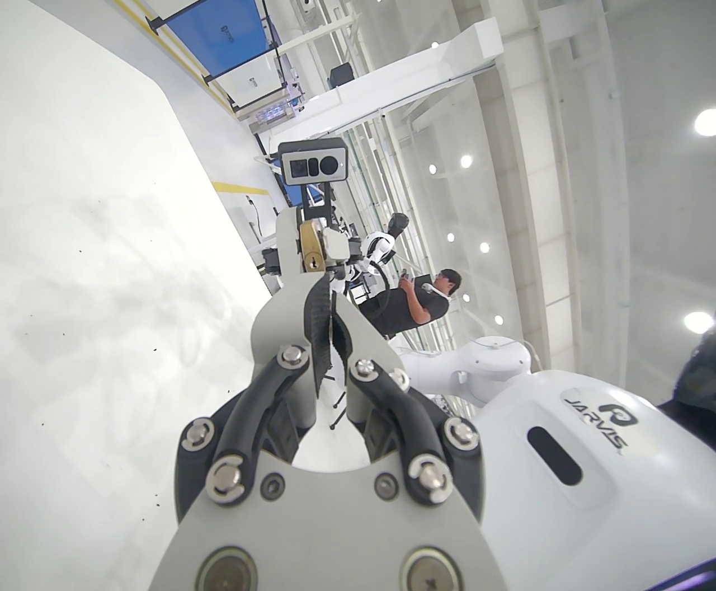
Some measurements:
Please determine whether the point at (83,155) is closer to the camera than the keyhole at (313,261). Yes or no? No.
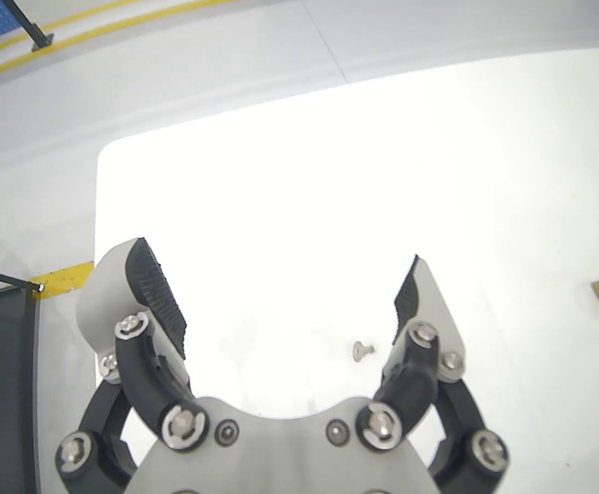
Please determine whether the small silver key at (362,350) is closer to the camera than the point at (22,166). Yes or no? Yes.
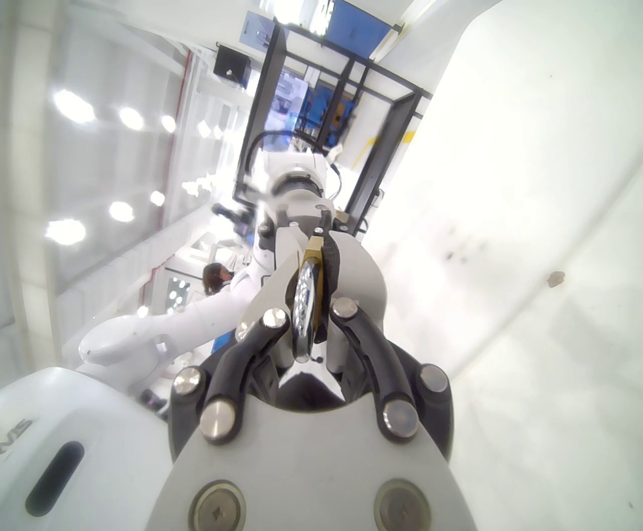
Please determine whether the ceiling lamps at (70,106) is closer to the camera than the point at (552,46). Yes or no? No.
